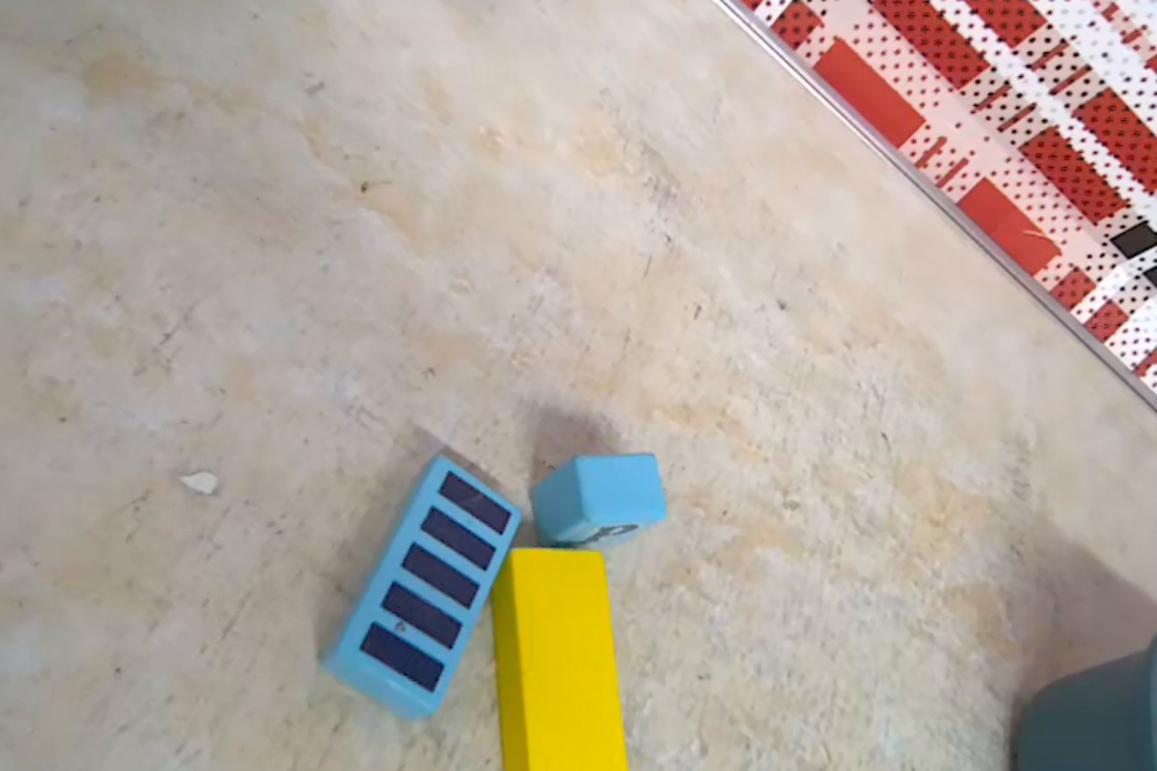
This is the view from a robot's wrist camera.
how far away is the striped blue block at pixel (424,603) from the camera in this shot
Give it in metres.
0.23m
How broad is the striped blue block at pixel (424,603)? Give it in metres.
0.03m
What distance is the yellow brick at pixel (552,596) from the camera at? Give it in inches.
10in
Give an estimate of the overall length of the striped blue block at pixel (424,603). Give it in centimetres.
6cm
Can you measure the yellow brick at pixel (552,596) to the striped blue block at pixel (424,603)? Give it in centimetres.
4cm
